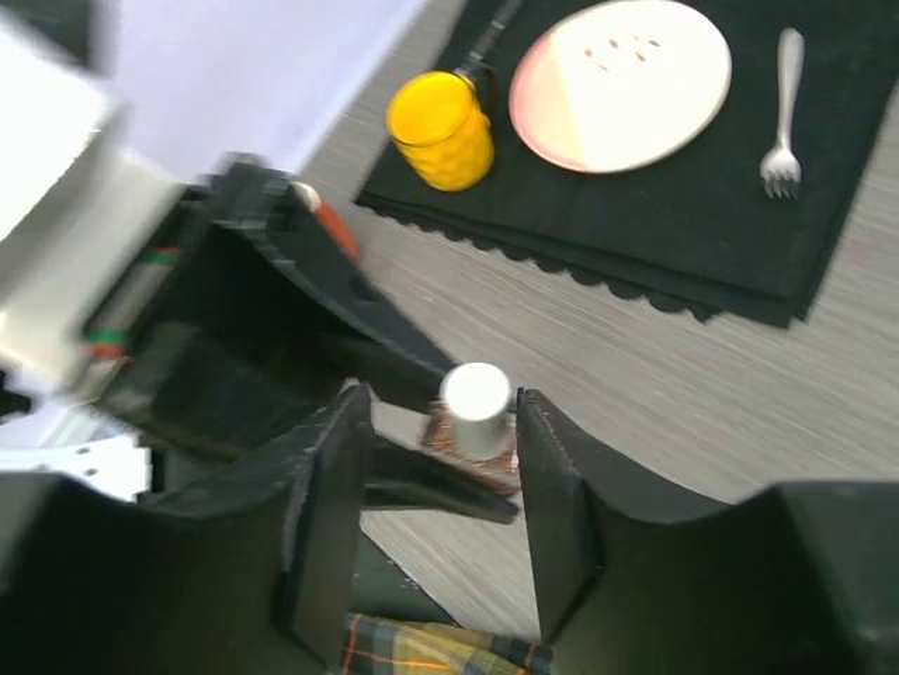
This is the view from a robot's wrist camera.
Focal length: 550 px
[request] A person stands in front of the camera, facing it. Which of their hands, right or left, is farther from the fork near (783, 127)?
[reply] right
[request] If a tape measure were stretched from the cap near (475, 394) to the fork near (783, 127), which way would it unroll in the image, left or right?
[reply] right
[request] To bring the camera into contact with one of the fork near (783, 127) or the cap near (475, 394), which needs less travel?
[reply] the cap
